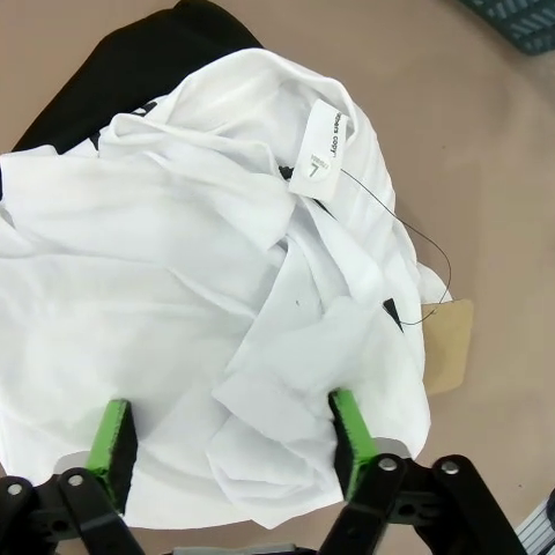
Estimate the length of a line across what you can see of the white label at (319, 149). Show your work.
True size ≈ 1.4 cm
Opposite edges: (301, 145), (343, 156)
Size in the image = √((343 - 301)² + (156 - 145)²) = 43 px
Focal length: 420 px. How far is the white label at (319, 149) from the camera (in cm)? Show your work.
Depth = focal length × true size / size in the image = 420 × 1.4 / 43 = 13.7 cm
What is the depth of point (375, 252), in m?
0.151
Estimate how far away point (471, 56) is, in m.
0.200
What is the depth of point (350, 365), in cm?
14.0
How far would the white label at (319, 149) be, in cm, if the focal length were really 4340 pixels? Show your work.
Depth = focal length × true size / size in the image = 4340 × 1.4 / 43 = 141.3 cm
